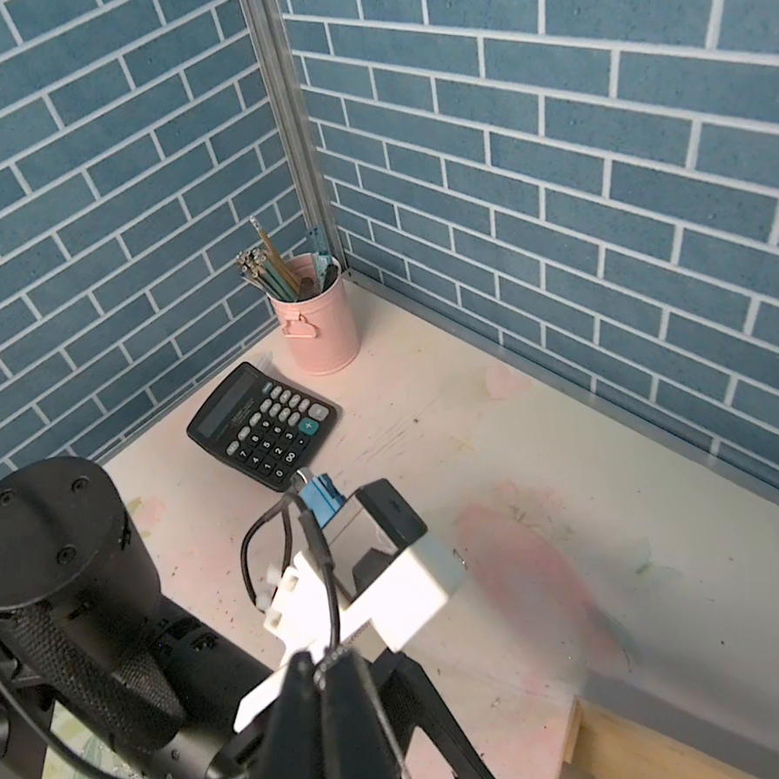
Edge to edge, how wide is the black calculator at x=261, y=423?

14.8 centimetres.

